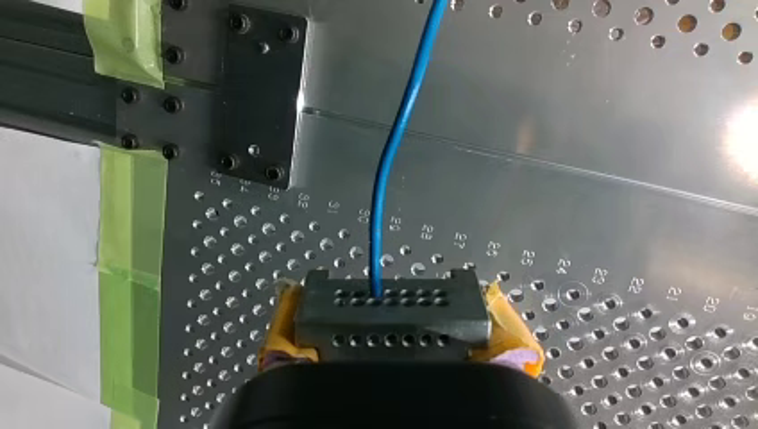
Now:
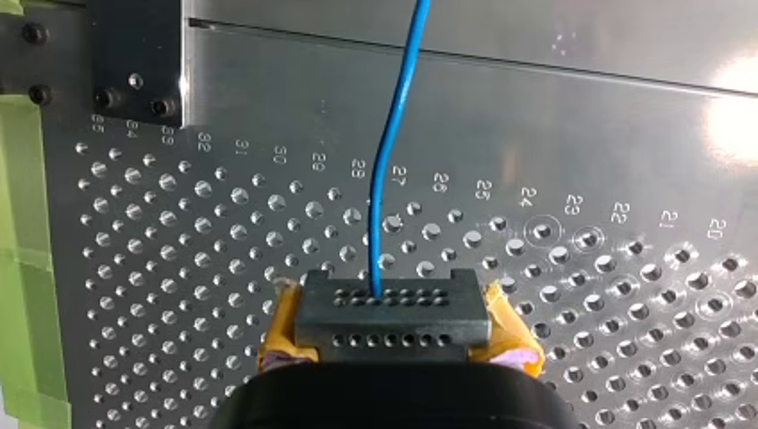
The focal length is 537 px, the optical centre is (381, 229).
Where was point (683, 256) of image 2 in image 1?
[683, 322]
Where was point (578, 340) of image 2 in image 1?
[594, 381]
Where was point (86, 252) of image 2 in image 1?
[191, 278]
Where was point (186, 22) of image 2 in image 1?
[301, 109]
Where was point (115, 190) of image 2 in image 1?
[223, 231]
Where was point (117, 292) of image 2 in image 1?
[213, 311]
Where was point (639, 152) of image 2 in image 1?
[654, 241]
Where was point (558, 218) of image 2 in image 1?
[586, 285]
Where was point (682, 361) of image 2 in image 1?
[677, 405]
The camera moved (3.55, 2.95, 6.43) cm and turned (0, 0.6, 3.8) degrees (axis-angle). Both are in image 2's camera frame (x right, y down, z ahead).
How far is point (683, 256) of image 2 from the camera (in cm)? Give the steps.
Same point in image 1: (683, 322)
Lens distortion: small
With the camera's turn undone = (683, 322) rotated by (0, -0.6, -3.8) degrees = (681, 302)
Disparity in y = 302 - 256 = 46 px
Pixels from centre = 302 - 229 = 73 px
Depth = (focal length * move down - pixels from centre * move ahead) / disparity = (537 * 2.95 - 73 * 6.43) / 46 = (1584.15 - 469.39) / 46 = 1114.76 / 46 = 24.2 cm
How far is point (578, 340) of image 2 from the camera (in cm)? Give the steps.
Same point in image 1: (594, 381)
Lens distortion: small
With the camera's turn undone = (594, 381) rotated by (0, -0.6, -3.8) degrees = (597, 366)
Disparity in y = 366 - 340 = 26 px
Pixels from centre = 366 - 229 = 137 px
Depth = (focal length * move down - pixels from centre * move ahead) / disparity = (537 * 2.95 - 137 * 6.43) / 26 = (1584.15 - 880.91) / 26 = 703.24 / 26 = 27.0 cm
